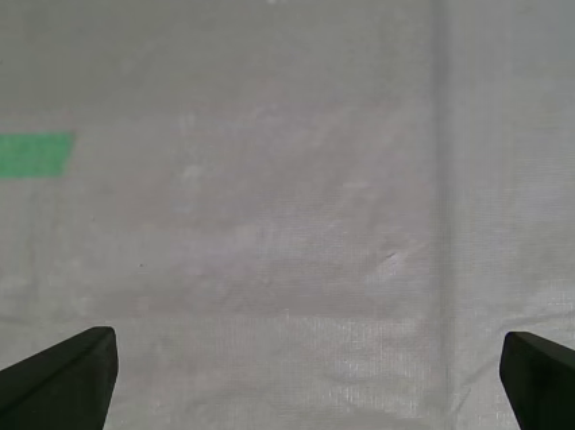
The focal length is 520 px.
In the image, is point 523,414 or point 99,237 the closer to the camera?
point 523,414

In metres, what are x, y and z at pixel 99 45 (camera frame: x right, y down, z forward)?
(-0.081, -0.073, 0.227)

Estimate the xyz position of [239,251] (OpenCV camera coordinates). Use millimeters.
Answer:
(-22, 17, 233)

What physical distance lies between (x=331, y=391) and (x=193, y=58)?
0.161 metres

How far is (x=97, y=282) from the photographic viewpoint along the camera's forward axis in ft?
0.757

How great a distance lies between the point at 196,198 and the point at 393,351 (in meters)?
0.113

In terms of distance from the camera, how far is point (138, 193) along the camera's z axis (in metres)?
0.230

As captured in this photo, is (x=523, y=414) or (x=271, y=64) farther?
(x=271, y=64)

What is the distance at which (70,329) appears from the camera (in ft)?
0.757

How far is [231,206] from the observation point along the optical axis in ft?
0.762

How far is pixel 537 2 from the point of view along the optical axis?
0.768 feet

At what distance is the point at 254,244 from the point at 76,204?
0.081m

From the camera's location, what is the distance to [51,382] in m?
0.076

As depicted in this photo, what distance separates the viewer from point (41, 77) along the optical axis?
8.91 inches

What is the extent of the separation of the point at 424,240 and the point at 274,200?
6.9 centimetres

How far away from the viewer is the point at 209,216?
0.761 ft

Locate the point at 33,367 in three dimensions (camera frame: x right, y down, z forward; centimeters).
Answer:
(-4.1, 2.4, 7.9)

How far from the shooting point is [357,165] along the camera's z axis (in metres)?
0.234

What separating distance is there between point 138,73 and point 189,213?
0.064 meters

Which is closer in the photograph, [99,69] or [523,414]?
[523,414]
